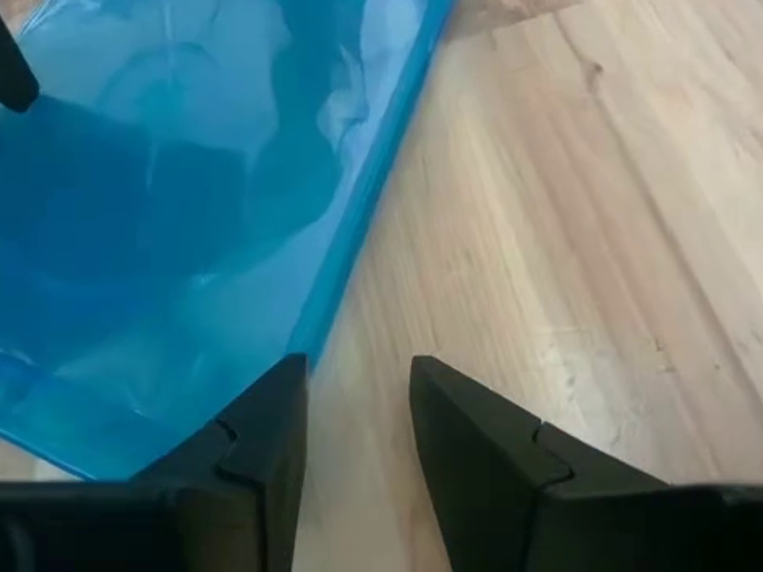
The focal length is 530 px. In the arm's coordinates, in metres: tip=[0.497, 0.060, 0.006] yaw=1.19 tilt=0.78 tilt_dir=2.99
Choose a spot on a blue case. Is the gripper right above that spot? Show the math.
Blue case: pixel (101, 258)
Spot straight below the gripper: (368, 387)
Offset right in the image ≈ -0.072 m
Offset up in the image ≈ 0.037 m
Image right, in the arm's axes = (cos(yaw), sin(yaw)) = (cos(1.19), sin(1.19)) = (0.372, 0.928)
Image up, in the arm's axes = (-sin(yaw), cos(yaw)) = (-0.928, 0.372)
Move = offset right × image right + offset up × image up = -0.072 × (0.372, 0.928) + 0.037 × (-0.928, 0.372) = (-0.061, -0.053) m
New position = tip + move = (0.497, 0.060) + (-0.061, -0.053) = (0.436, 0.007) m
Length of the move = √((-0.061)² + (-0.053)²) = 0.081 m
Lined up (within 0.02 m)? 0.081 ≥ 0.02, so no
